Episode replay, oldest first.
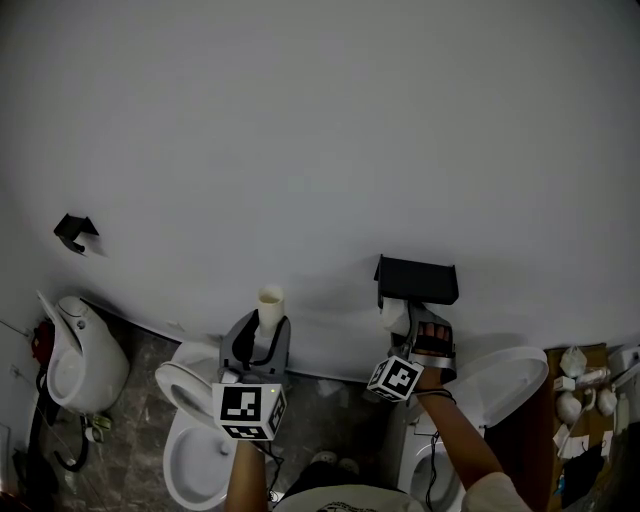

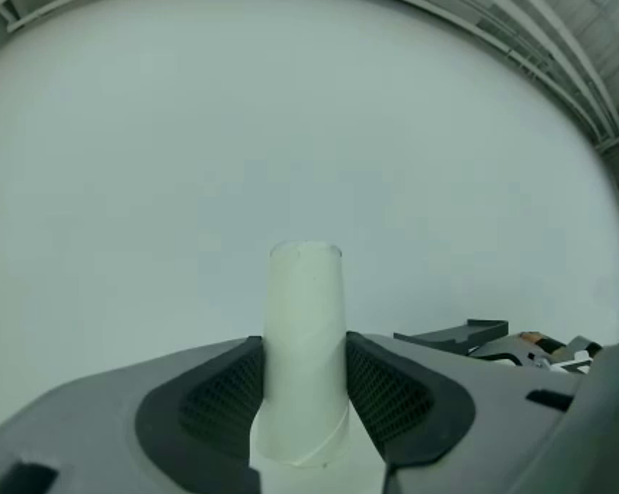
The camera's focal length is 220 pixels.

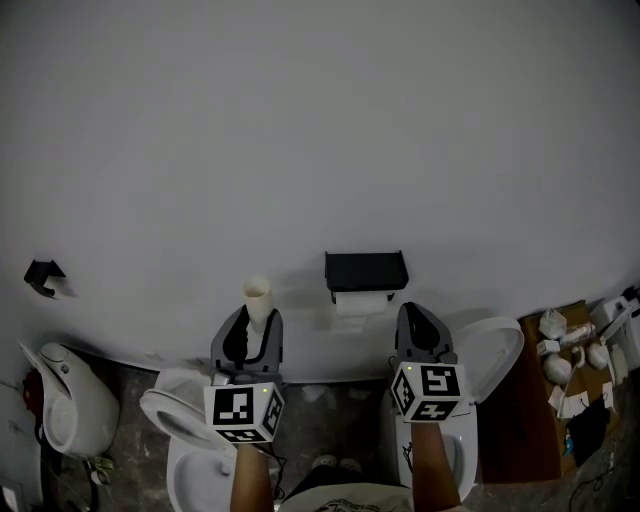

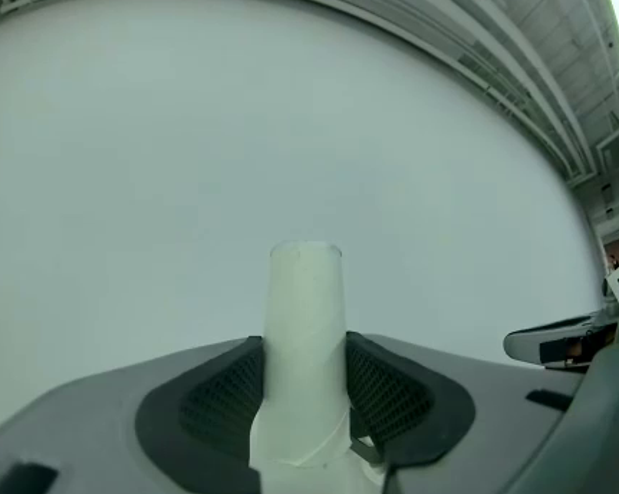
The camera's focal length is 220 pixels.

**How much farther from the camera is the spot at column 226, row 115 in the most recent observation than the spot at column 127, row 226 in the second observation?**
0.091 m

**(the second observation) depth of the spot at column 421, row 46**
0.644 m

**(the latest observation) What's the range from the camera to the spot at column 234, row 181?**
0.345 m

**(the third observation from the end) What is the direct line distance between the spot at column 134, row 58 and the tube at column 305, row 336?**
0.784 m

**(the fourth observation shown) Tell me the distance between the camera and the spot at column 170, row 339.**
0.246 m

